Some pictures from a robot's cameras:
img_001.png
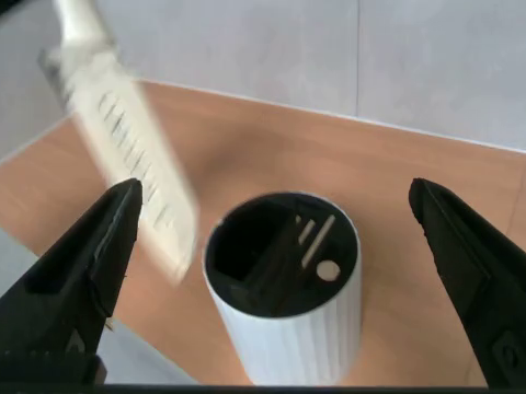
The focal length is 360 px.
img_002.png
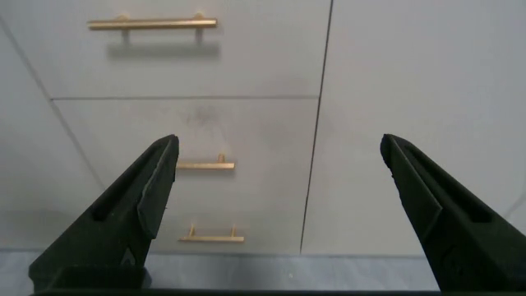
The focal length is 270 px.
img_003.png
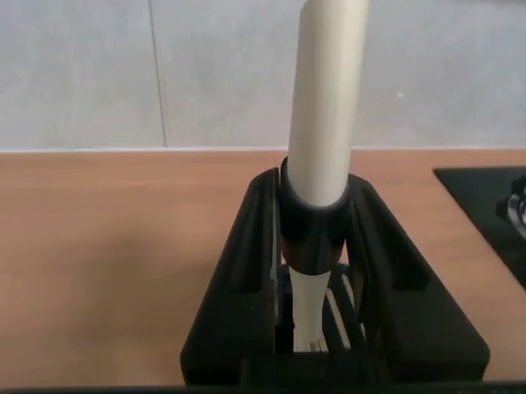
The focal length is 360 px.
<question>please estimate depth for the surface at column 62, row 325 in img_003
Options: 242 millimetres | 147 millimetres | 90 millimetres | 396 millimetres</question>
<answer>396 millimetres</answer>
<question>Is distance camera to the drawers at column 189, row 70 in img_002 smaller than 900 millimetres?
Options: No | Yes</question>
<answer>Yes</answer>
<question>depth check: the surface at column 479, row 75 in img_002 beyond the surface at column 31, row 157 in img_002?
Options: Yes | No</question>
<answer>No</answer>
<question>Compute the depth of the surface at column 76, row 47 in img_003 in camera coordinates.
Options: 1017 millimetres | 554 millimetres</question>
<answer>554 millimetres</answer>
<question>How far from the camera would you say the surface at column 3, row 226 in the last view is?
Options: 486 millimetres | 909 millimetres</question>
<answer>486 millimetres</answer>
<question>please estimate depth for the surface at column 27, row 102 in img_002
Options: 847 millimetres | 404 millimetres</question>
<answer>404 millimetres</answer>
